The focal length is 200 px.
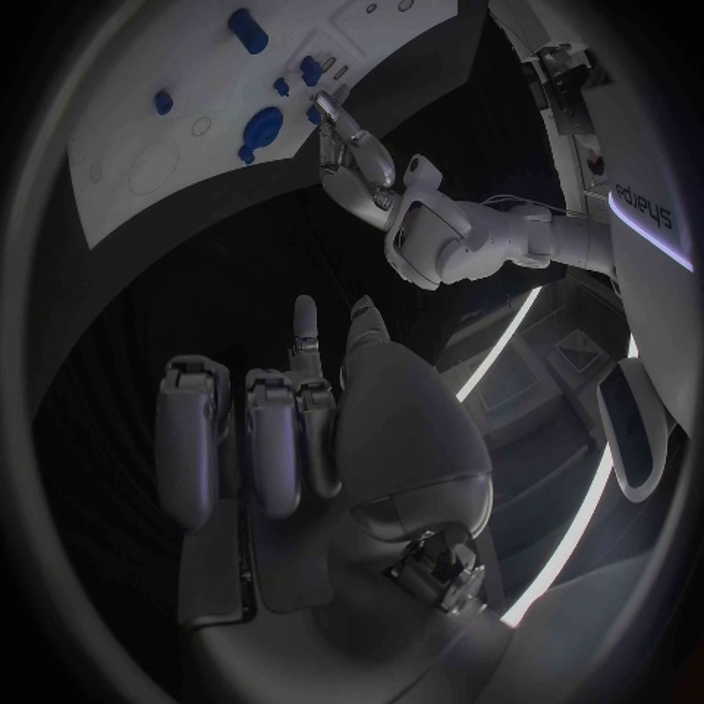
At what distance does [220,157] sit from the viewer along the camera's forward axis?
0.633 ft

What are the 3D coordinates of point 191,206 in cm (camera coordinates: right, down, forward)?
(-25.4, -19.0, 23.1)

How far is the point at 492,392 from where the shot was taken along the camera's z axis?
2.125 metres

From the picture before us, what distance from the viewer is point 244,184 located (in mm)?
312

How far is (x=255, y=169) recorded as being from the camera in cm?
29.5

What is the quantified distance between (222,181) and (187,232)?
0.112 meters

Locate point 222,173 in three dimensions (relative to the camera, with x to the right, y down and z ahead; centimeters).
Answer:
(-19.9, -22.8, 23.1)

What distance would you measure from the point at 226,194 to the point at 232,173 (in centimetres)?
5.5

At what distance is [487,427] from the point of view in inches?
76.55

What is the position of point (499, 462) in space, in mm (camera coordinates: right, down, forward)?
(1803, 1057, 1763)

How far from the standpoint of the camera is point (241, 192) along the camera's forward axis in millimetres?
333

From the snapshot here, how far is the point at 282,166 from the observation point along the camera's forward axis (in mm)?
357

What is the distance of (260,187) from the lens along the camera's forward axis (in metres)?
0.374

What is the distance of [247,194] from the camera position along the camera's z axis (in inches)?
14.04
